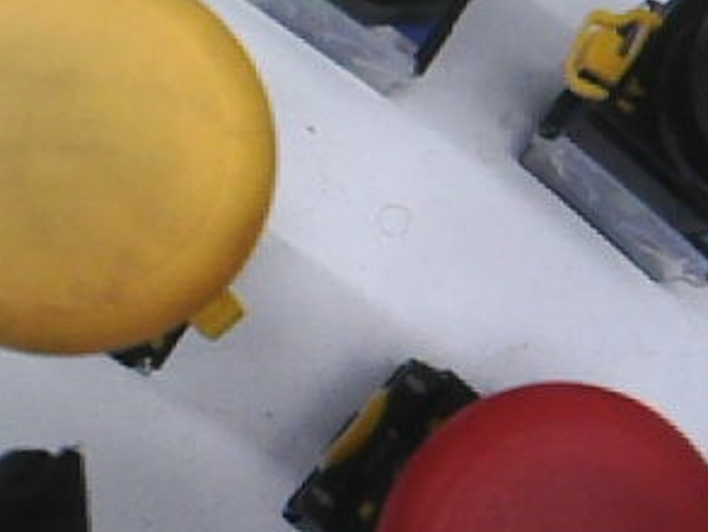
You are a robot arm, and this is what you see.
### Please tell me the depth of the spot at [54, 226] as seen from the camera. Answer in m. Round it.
It's 0.11 metres away.

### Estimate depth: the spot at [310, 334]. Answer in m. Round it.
About 0.19 metres.

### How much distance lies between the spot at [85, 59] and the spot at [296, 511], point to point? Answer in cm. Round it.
Best guess: 7 centimetres.

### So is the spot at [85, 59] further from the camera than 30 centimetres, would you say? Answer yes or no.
No

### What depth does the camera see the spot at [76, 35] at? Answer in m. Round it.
0.11 metres, roughly.

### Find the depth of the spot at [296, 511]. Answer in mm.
The camera is 152 millimetres from the spot at [296, 511].

